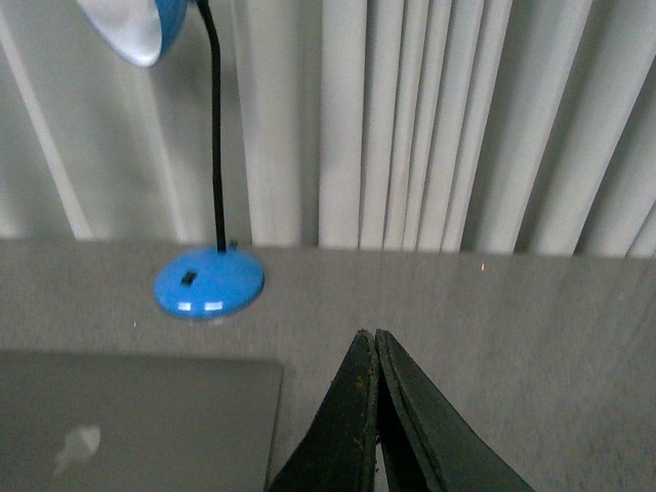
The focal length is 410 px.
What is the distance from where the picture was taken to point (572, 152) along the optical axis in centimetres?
53.6

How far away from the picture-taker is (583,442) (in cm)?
35.0

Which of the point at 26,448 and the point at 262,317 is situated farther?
the point at 262,317

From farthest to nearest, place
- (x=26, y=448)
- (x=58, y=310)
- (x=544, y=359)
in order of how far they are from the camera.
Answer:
(x=58, y=310) > (x=544, y=359) > (x=26, y=448)

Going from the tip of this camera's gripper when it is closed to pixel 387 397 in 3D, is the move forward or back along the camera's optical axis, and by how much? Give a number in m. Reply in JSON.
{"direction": "back", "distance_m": 0.020}

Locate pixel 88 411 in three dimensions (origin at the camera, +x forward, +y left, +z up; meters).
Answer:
(0.362, 0.215, -0.144)

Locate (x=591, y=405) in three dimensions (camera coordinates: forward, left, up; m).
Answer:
(0.382, -0.249, -0.146)

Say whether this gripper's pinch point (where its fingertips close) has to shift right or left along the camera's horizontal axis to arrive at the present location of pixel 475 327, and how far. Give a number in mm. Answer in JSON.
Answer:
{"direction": "right", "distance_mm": 163}

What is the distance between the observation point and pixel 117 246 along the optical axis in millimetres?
617

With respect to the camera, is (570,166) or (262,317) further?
(570,166)

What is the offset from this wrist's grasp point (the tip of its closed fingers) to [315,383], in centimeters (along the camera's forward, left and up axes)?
(30.0, 2.1, -10.8)

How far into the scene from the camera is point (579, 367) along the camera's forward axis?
0.423 meters

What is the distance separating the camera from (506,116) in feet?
1.727

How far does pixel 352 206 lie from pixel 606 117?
0.332 m

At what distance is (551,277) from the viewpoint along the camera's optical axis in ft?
1.851

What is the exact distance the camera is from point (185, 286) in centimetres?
49.4

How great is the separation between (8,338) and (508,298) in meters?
0.590

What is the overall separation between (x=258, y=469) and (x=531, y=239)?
1.688 ft

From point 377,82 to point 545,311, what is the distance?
0.345 m

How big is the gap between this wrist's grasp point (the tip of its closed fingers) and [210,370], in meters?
0.344

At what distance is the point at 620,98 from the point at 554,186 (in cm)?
13.3

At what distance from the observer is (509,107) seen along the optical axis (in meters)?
0.518

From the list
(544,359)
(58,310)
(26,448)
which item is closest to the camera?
(26,448)

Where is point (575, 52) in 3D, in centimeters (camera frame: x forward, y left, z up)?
(45.3, -27.7, 22.2)

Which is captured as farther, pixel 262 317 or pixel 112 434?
pixel 262 317

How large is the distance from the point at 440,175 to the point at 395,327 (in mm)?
216

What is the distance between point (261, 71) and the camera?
1.573 feet
